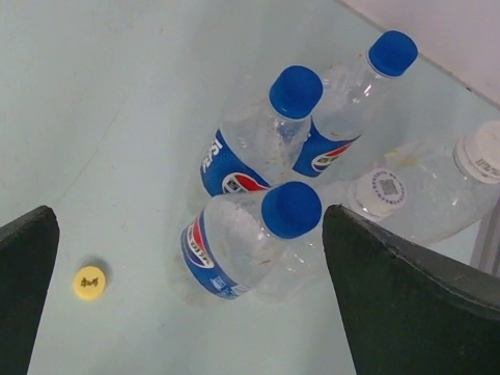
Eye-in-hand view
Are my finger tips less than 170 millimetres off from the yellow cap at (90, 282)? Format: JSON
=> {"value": false}
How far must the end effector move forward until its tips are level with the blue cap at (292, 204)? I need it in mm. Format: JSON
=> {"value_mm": 45}
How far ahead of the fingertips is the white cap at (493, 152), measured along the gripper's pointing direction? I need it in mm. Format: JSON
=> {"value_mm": 109}
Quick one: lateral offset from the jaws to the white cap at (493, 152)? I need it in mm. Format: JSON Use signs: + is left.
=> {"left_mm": -202}
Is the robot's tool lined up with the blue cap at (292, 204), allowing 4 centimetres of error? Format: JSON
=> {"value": false}
